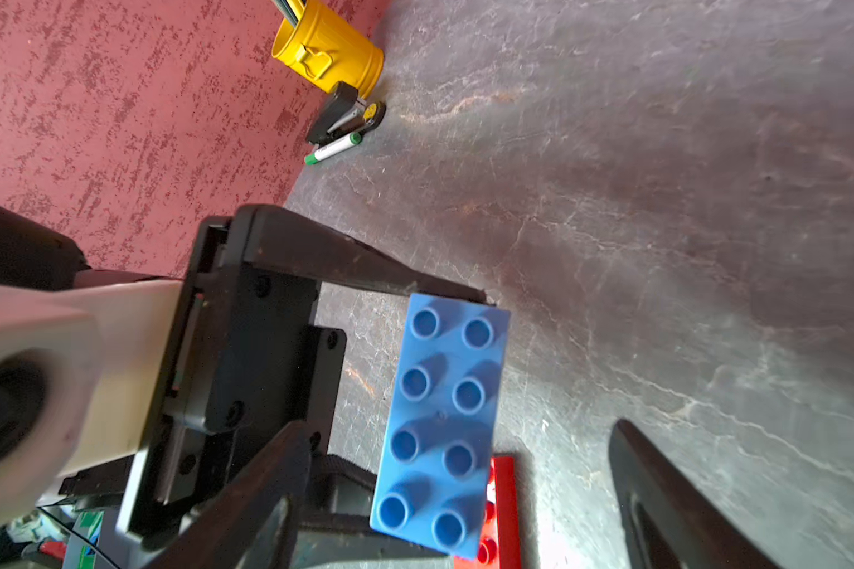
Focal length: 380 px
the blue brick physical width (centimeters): 3.0
